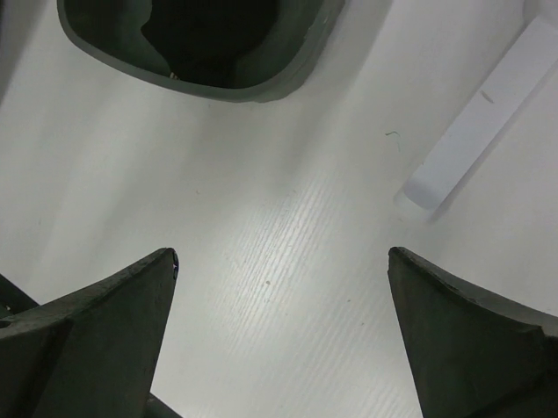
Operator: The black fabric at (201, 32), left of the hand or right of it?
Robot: left
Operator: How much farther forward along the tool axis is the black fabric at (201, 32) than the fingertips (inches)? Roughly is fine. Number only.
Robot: 10
